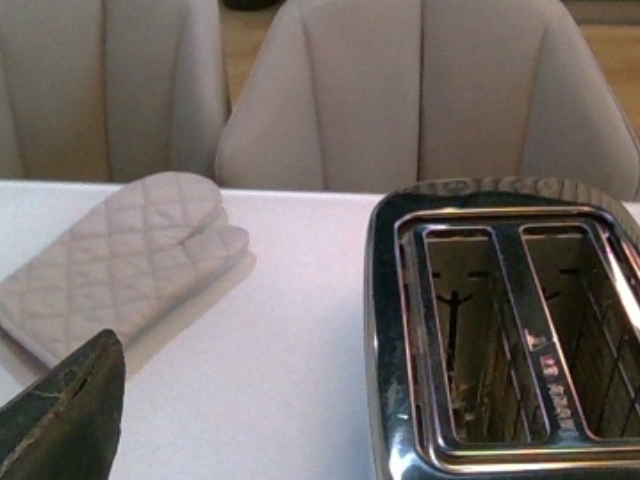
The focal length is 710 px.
In the gripper's frame, the toaster seen at <553, 389> sits relative to its pointing line, up or down, at fifteen centimetres down.
The fingertips would draw level with the toaster seen at <553, 389> after a forward move of fourteen centimetres.
The side offset from the fingertips to the toaster seen at <553, 389> works out to seven centimetres right.
